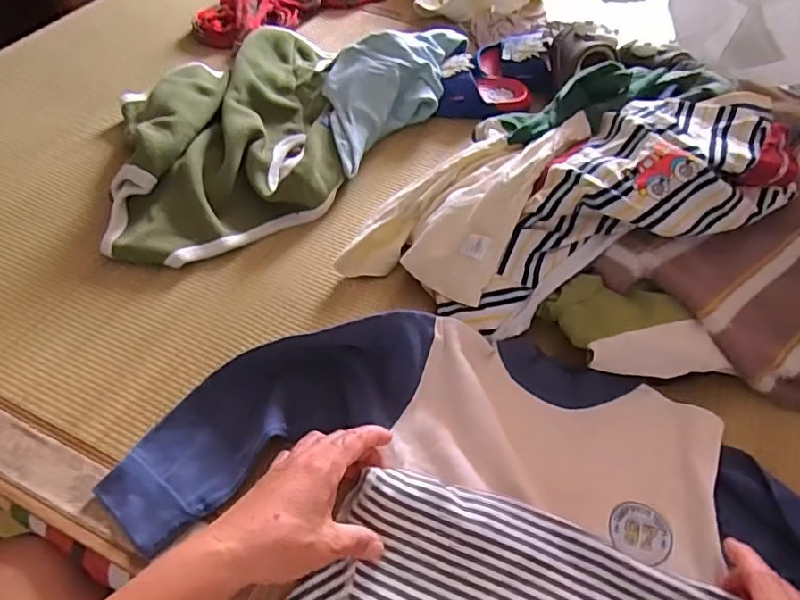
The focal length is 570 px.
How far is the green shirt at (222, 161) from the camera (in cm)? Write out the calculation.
Edge pixels: (113, 180), (344, 180)
Real span ≈ 28.4 cm
Span in pixels = 344 - 113 = 231 px
Depth = focal length × real span / span in pixels = 570 × 28.4 / 231 = 70.1 cm
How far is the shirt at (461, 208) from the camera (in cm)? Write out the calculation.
Edge pixels: (336, 270), (584, 115)
Real span ≈ 30.6 cm
Span in pixels = √((584 - 336)² + (270 - 115)²) = 292 px
Depth = focal length × real span / span in pixels = 570 × 30.6 / 292 = 59.7 cm
